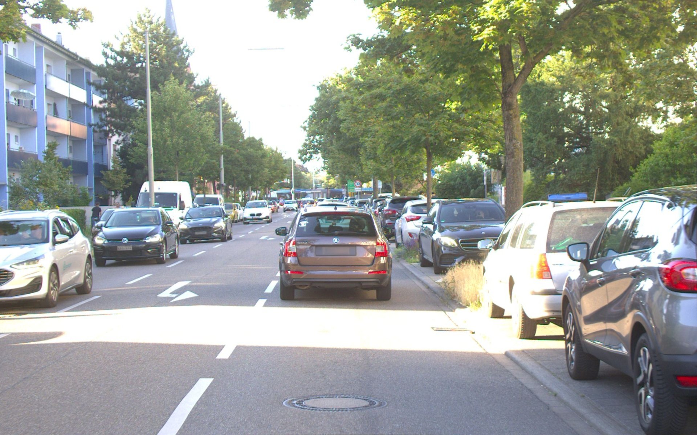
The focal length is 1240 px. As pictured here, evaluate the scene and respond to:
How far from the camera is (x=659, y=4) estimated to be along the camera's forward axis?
17603 mm

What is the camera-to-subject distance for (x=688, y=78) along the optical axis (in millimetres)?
26069

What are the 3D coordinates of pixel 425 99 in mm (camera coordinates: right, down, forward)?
(2035, -2879, 31787)

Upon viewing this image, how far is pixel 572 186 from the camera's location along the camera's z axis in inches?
1635

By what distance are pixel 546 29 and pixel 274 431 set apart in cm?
1175

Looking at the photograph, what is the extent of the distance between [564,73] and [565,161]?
2934 mm

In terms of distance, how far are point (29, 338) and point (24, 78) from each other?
64484mm

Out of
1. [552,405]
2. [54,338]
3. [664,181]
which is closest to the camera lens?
[552,405]

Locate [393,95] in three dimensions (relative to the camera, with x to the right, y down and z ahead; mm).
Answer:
(1209, -3007, 31947)

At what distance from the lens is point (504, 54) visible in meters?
18.5

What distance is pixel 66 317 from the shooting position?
17401 mm

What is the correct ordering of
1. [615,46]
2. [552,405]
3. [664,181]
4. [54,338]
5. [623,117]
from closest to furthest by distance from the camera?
[552,405] → [54,338] → [615,46] → [664,181] → [623,117]

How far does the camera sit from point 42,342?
1403 cm

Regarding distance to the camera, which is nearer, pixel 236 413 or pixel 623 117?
pixel 236 413

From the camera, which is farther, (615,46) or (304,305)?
(615,46)

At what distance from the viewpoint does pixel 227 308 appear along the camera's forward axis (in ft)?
59.3

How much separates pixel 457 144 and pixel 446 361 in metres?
21.3

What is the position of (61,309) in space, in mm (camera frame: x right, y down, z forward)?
(-4311, 1446, 18861)

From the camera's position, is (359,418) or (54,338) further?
(54,338)

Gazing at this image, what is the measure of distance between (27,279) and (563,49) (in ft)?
28.6

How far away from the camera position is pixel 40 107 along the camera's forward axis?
79809 millimetres

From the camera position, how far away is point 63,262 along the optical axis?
1913 centimetres

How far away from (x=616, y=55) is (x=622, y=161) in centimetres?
2132
